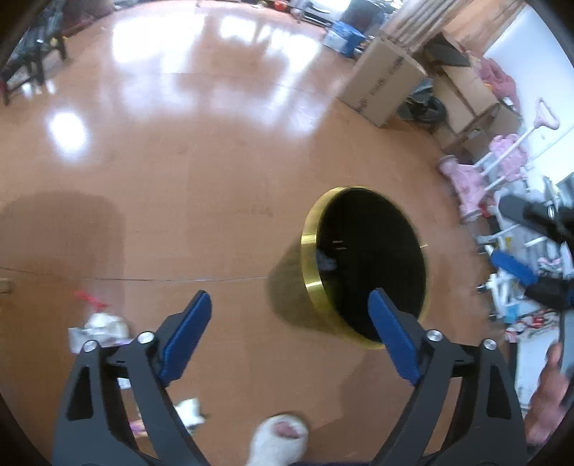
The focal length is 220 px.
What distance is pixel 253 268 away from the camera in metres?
0.478

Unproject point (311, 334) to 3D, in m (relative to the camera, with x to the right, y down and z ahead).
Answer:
(0.052, 0.236, 0.465)

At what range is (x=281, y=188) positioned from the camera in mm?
587

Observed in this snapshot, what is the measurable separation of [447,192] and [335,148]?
0.820m

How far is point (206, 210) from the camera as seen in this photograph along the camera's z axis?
48.6cm

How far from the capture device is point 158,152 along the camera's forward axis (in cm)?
48.9

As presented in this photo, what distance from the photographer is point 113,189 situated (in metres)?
0.407

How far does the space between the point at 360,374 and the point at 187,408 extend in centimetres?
42.4

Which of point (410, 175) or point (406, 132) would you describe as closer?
point (410, 175)

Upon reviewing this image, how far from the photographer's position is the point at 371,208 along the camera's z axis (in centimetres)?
36.5

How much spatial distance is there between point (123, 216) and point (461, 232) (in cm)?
143.0

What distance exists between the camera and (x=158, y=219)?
1.421 ft

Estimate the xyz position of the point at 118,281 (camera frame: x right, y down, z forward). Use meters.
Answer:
(-0.354, 0.103, 0.351)

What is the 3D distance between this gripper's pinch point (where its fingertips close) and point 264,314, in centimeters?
35.1

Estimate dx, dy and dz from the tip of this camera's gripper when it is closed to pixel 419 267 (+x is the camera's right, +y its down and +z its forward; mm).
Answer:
(227, 27, 199)

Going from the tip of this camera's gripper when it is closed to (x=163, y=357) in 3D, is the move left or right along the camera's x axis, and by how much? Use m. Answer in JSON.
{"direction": "left", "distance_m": 0.046}

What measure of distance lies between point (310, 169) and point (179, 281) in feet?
1.583

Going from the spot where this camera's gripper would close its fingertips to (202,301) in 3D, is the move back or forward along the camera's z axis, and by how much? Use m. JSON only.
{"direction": "back", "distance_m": 0.030}

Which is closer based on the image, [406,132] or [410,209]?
[410,209]

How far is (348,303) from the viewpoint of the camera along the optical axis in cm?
47.3

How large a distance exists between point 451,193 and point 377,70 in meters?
0.832

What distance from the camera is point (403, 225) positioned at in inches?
13.78

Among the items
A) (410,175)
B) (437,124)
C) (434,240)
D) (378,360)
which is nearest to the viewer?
(378,360)

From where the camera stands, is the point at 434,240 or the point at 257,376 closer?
the point at 257,376

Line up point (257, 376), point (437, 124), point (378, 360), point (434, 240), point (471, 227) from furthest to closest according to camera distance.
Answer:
1. point (437, 124)
2. point (471, 227)
3. point (434, 240)
4. point (378, 360)
5. point (257, 376)

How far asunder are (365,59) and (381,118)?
1.024 feet

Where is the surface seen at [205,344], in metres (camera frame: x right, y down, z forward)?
(-0.166, 0.225, 0.377)
